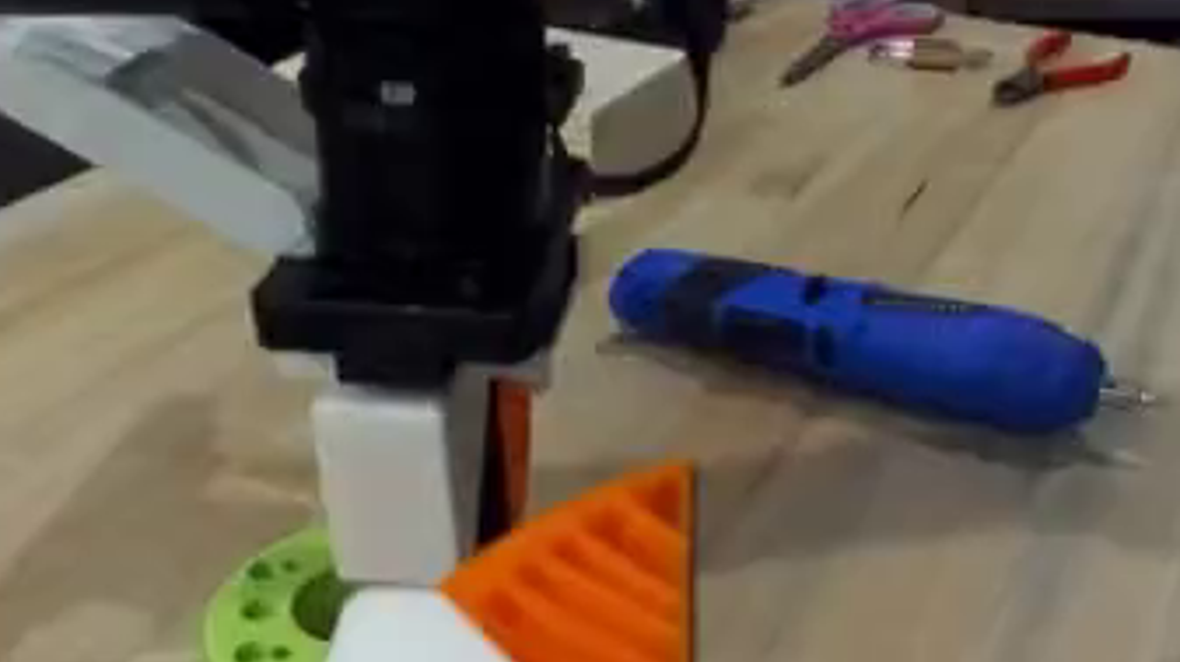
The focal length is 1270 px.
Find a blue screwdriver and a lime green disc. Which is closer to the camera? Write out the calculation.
Blue screwdriver: at (964, 362), depth ≈ 48.4 cm
Lime green disc: at (271, 611), depth ≈ 38.6 cm
Comparison: 38.6 < 48.4
Closer: lime green disc
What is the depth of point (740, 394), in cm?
52.7
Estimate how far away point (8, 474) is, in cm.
47.7
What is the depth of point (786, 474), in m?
0.48
